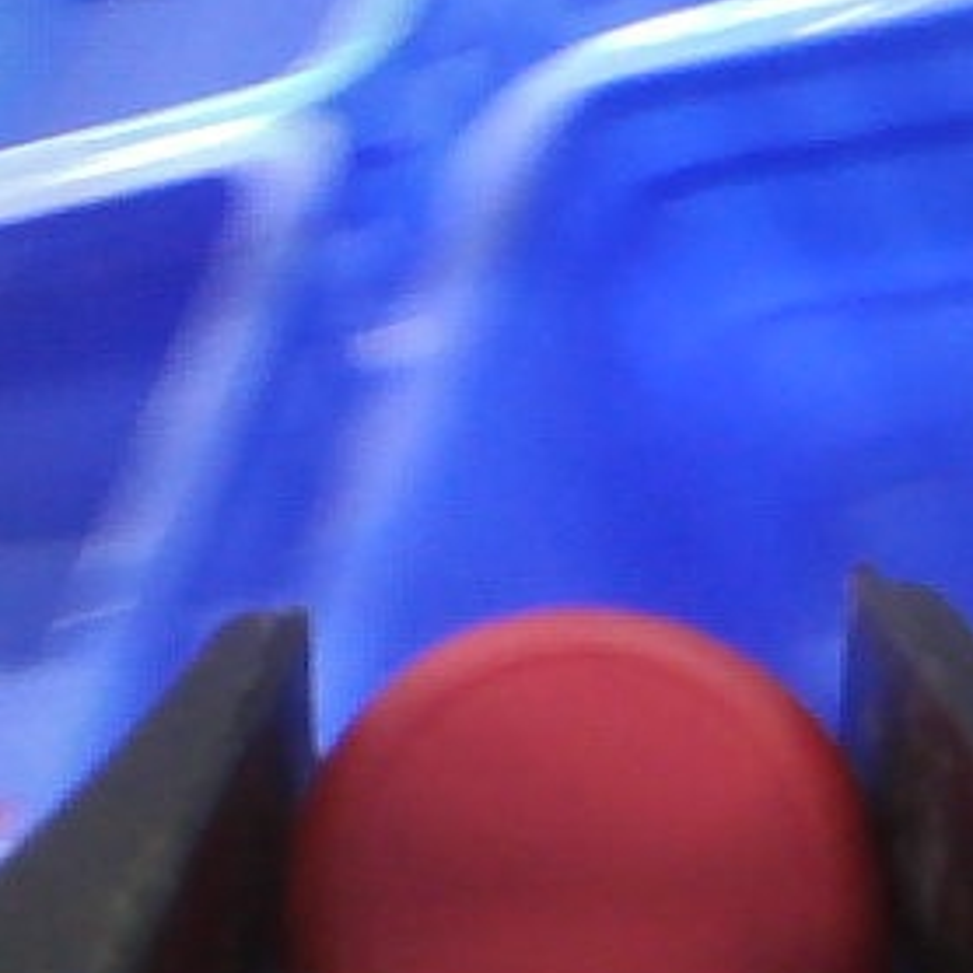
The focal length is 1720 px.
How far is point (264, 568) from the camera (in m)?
0.348
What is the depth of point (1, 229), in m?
0.447
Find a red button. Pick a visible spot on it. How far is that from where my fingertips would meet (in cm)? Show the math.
Where the fingertips would meet: at (590, 730), depth ≈ 11.7 cm
Red button: at (593, 894), depth ≈ 10.0 cm
Ahead = object depth − fingertip depth = 10.0 − 11.7 = -1.7 cm
Right of the fingertips ≈ 0.0 cm
Down from the fingertips ≈ 0.5 cm
Distance = √(ahead² + right² + down²) = √((-1.7)² + 0.0² + 0.5²) = 1.8 cm
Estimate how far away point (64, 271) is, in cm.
45.7
